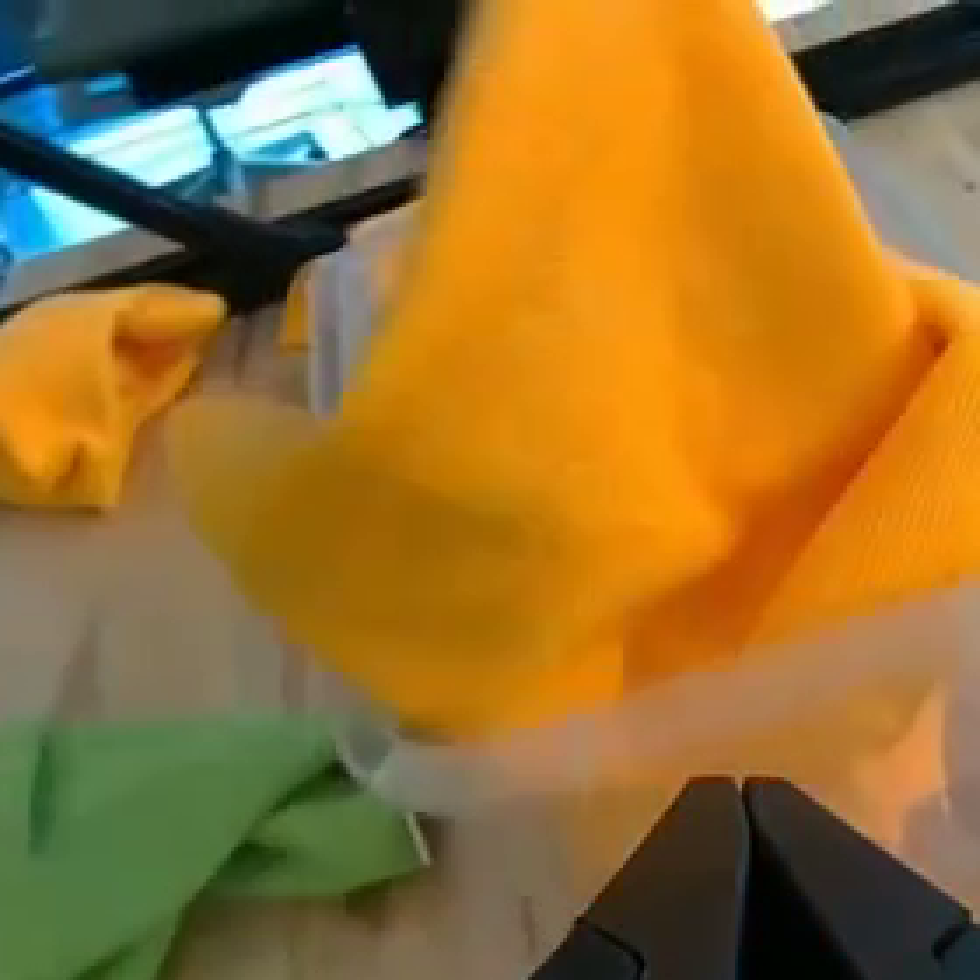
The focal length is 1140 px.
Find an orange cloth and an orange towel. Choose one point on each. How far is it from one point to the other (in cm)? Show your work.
Orange cloth: pixel (705, 432), depth: about 23.2 cm
Orange towel: pixel (43, 400), depth: about 57.5 cm
Offset across the image: about 32.8 cm
Depth offset = 57.5 - 23.2 = 34.3 cm
Straight-line distance = sqrt(offset across the image^2 + depth offset^2) = sqrt(32.8^2 + 34.3^2) = 47.5 cm
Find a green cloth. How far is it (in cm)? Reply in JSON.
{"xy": [29, 841], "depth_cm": 37.2}
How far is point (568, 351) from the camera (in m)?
0.21
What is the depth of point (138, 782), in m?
0.41
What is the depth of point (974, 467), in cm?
23.6
